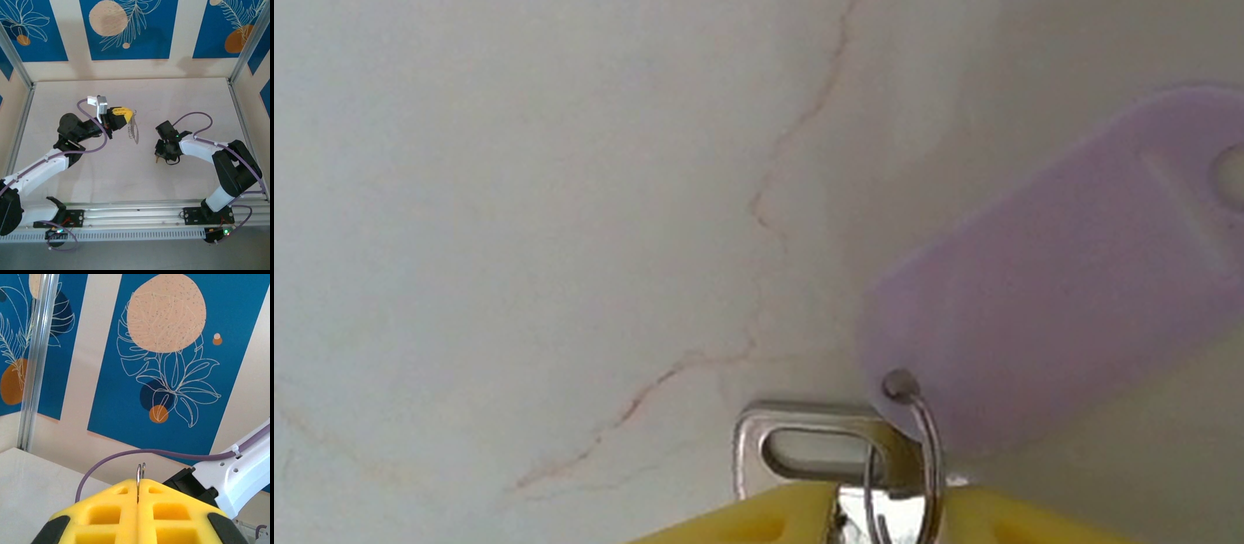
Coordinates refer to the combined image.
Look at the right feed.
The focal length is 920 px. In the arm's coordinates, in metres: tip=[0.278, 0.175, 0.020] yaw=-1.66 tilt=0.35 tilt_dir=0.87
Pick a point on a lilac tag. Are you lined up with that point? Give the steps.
Lilac tag: at (1104, 275)
Where the gripper would land: (908, 494)
Gap right in the picture ≈ 0.019 m
Gap up in the picture ≈ 0.027 m
Picture right, in the arm's axes = (cos(yaw), sin(yaw)) = (cos(-1.66), sin(-1.66)) = (-0.089, -0.996)
Picture up, in the arm's axes = (-sin(yaw), cos(yaw)) = (0.996, -0.089)
Move = gap right * picture right + gap up * picture up = 0.019 * (-0.089, -0.996) + 0.027 * (0.996, -0.089) = (0.025, -0.021) m
Target = tip + move = (0.278, 0.175) + (0.025, -0.021) = (0.303, 0.154) m
Distance to move = sqrt(0.025^2 + (-0.021)^2) = 0.033 m
Lined up (within 0.02 m)? 0.033 >= 0.02, so no
